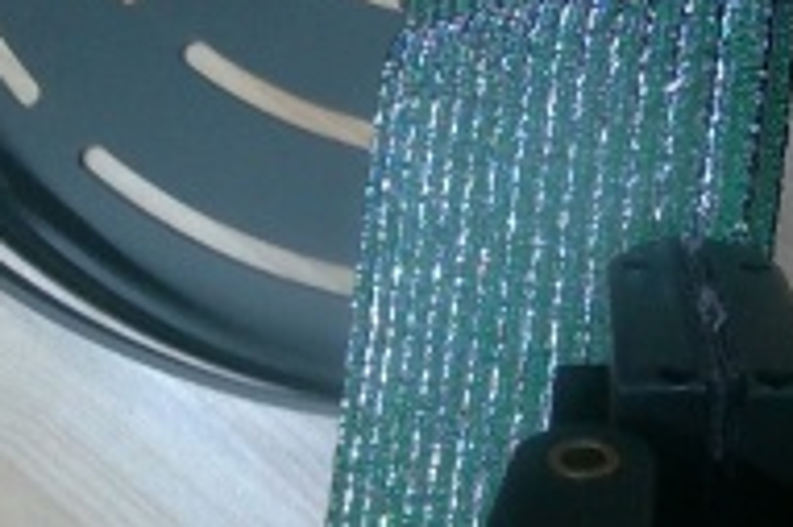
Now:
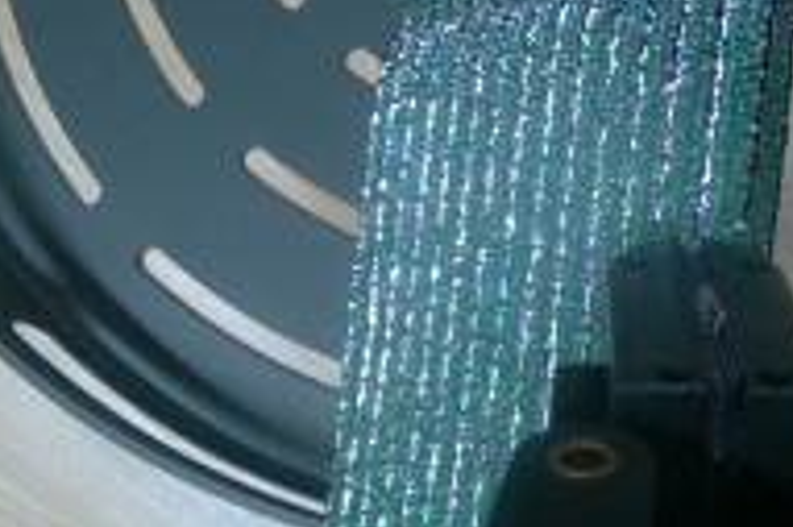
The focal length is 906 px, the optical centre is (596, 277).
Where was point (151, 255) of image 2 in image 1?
[94, 153]
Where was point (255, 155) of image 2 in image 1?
[197, 51]
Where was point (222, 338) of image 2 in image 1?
[169, 233]
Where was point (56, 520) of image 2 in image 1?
[9, 422]
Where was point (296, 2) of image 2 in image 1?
out of view
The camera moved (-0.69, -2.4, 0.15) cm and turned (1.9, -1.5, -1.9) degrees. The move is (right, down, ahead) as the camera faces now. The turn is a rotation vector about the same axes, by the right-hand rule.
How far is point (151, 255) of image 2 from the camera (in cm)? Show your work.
Same point in image 1: (94, 153)
Lens distortion: small
Without the rotation = (94, 153) rotated by (-1.9, 1.5, 1.9) degrees = (130, 169)
Parallax in y = 169 - 255 = -86 px
Pixels from centre = 169 - 277 = -108 px
Depth = (focal length · move down - pixels from centre · move ahead) / parallax = (906 · (-2.4) - (-108) · 0.15) / (-86) = (-2174.4 - (-16.2)) / (-86) = -2158.2 / (-86) = 25.1 cm
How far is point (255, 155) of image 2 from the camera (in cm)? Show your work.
Same point in image 1: (197, 51)
Lens distortion: small
Without the rotation = (197, 51) rotated by (-1.9, 1.5, 1.9) degrees = (235, 73)
Parallax in y = 73 - 155 = -82 px
Pixels from centre = 73 - 277 = -204 px
Depth = (focal length · move down - pixels from centre · move ahead) / parallax = (906 · (-2.4) - (-204) · 0.15) / (-82) = (-2174.4 - (-30.6)) / (-82) = -2143.8 / (-82) = 26.1 cm
